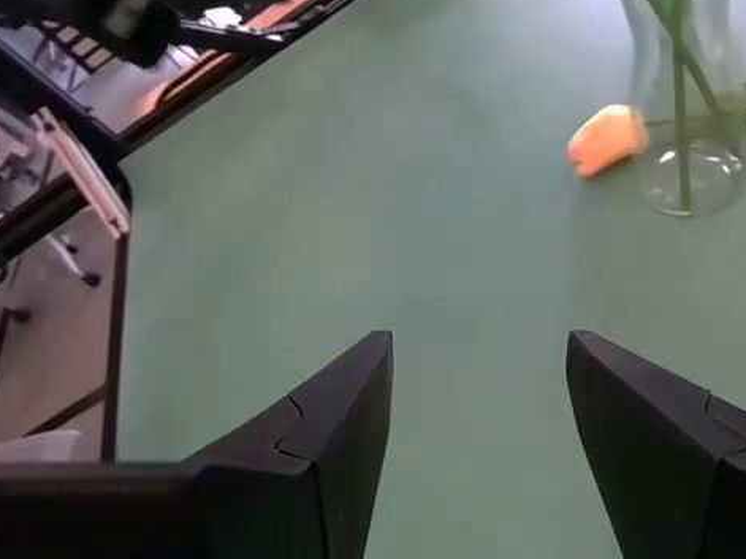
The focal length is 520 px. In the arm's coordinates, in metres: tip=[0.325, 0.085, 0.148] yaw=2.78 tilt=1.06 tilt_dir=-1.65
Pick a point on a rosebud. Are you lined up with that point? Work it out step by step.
Rosebud: at (605, 138)
Spot straight below the gripper: (626, 499)
Offset right in the image ≈ 0.032 m, after correcting for the viewing angle (in raw pixels, the point is left of the landing spot)
Offset up in the image ≈ 0.187 m
Image right, in the arm's axes = (cos(yaw), sin(yaw)) = (cos(2.78), sin(2.78)) = (-0.935, 0.354)
Image up, in the arm's axes = (-sin(yaw), cos(yaw)) = (-0.354, -0.935)
Move = offset right × image right + offset up × image up = 0.032 × (-0.935, 0.354) + 0.187 × (-0.354, -0.935) = (-0.096, -0.164) m
New position = tip + move = (0.325, 0.085) + (-0.096, -0.164) = (0.229, -0.079) m
Length of the move = √((-0.096)² + (-0.164)²) = 0.190 m
Lined up (within 0.02 m)? 0.190 ≥ 0.02, so no
